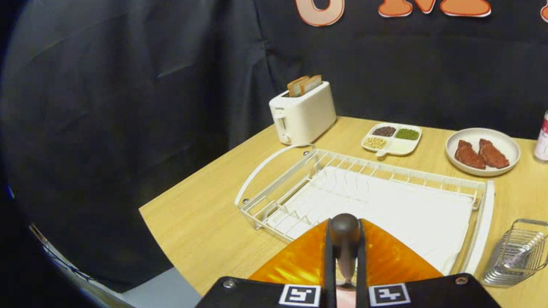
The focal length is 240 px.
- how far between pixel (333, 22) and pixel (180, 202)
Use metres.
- Roughly 0.823 metres.
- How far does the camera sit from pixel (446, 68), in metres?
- Close to 0.506 metres.
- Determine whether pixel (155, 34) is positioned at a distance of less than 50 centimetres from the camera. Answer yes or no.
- no
